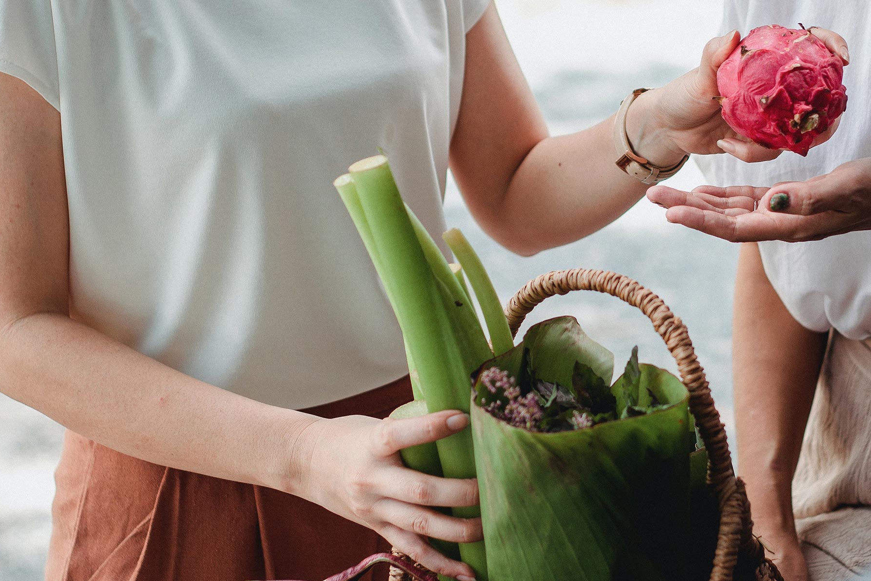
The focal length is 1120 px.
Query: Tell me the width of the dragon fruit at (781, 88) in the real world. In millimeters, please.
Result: Around 91 millimeters.
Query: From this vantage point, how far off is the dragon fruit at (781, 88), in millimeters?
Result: Around 818 millimeters.
